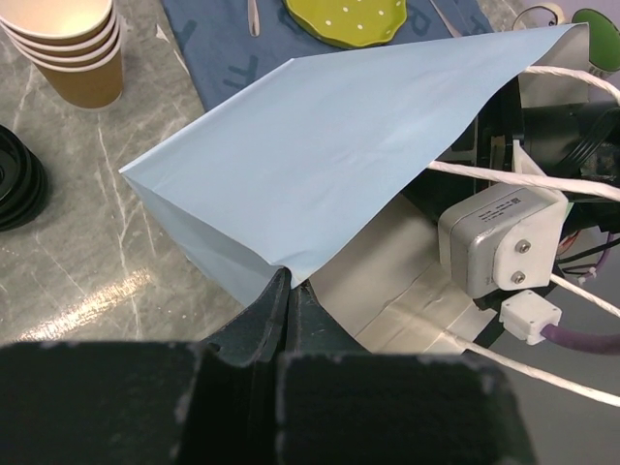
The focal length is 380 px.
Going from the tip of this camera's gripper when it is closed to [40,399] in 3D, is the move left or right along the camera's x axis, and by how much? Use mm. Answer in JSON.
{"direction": "left", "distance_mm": 16}

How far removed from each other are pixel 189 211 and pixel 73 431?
174 millimetres

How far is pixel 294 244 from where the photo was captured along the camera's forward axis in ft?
0.472

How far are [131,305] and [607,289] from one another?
2.163 feet

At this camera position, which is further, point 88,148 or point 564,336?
point 88,148

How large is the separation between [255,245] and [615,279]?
65.4cm

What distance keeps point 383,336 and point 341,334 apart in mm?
156

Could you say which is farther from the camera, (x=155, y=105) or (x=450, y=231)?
(x=155, y=105)

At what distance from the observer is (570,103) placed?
0.219 meters

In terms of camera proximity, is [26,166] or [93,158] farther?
[93,158]

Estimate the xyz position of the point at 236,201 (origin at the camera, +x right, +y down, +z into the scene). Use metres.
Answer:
(-0.034, -0.016, 0.182)

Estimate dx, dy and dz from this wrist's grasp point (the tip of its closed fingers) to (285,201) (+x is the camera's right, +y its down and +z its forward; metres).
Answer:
(-0.004, -0.032, 0.016)

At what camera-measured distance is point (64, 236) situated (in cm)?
37.1

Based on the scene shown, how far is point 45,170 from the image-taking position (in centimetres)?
36.1

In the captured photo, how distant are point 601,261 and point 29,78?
78.6 centimetres

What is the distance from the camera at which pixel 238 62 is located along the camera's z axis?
460mm

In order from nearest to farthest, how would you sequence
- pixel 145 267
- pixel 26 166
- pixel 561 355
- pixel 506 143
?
pixel 506 143 < pixel 26 166 < pixel 145 267 < pixel 561 355

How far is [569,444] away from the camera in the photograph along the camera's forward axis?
489 millimetres

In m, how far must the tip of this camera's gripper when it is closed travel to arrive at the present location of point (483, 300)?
0.097

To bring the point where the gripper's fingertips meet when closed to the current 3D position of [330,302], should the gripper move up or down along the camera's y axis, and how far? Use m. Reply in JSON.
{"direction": "down", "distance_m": 0.028}

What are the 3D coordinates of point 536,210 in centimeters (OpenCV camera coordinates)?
(9.2, -1.0, 15.3)

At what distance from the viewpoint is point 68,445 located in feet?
0.094

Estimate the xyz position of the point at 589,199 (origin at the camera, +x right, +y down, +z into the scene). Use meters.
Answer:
(0.155, -0.020, 0.207)

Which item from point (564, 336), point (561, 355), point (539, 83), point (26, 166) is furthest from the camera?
point (561, 355)

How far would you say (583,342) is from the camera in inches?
5.96

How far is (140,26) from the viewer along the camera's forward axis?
17.44 inches

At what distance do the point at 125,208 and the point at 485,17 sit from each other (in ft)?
2.078
